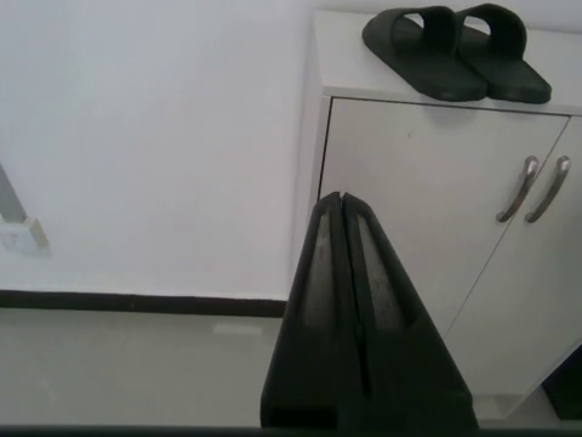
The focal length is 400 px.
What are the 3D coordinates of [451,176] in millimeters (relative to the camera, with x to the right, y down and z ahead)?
(188, -49, 453)

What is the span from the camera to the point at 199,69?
66.7 cm

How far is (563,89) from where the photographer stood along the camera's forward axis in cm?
43.6

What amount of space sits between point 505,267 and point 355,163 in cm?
30.3

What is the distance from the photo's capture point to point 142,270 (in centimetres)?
96.1

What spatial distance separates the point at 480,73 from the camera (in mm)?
396

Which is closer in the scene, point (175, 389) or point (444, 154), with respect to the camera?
point (444, 154)

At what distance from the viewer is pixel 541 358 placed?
0.735 metres

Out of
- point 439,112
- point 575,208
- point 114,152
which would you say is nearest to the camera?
point 439,112

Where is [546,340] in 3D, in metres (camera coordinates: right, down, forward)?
(0.468, 0.223, 0.694)

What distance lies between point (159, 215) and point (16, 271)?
16.08 inches

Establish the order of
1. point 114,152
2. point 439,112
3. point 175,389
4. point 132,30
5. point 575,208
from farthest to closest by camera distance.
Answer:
point 175,389
point 114,152
point 132,30
point 575,208
point 439,112

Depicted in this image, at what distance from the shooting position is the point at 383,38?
0.428m

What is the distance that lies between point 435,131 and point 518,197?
14.2 centimetres

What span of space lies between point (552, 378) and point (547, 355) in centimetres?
32.3

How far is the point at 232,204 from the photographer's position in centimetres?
83.7

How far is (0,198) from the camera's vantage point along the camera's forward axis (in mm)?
806

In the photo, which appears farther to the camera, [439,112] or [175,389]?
[175,389]

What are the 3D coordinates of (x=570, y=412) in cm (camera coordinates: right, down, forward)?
(68.7, 47.6, 92.2)

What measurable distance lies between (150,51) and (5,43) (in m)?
0.225

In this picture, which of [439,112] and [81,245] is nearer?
[439,112]

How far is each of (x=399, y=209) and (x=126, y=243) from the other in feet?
2.161

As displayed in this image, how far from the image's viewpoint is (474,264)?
1.817 ft
